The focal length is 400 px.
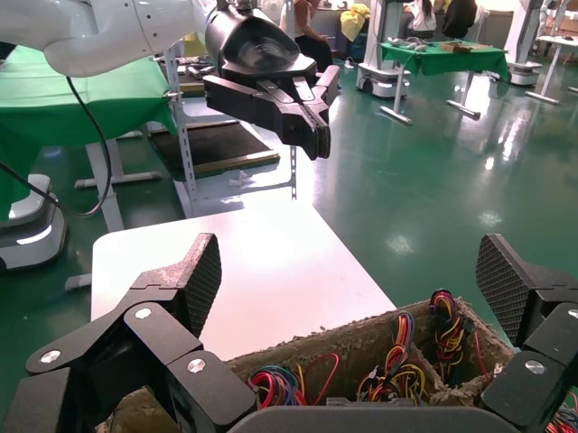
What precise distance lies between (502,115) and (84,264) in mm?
3889

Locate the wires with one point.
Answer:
[402,356]

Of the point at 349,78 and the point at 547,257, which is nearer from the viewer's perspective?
the point at 547,257

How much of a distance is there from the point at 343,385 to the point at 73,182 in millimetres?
2557

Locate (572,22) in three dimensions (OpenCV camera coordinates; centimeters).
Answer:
(364.1, -251.1, 475.7)

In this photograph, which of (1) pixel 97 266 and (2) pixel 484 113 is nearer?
(1) pixel 97 266

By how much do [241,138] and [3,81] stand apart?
100.5 cm

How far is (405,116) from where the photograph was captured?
151.60 inches

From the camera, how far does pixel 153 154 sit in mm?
2841

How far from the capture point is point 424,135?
3.412 metres

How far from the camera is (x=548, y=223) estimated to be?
88.35 inches

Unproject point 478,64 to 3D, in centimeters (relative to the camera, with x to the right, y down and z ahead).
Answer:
(177.5, -143.0, 355.3)

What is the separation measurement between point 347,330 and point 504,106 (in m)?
4.483

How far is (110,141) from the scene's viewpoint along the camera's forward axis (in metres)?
2.335

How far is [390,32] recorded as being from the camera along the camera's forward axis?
12.919 feet

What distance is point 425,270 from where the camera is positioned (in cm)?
192.3

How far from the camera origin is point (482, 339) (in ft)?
1.375

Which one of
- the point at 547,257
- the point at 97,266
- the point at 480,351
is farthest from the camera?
the point at 547,257
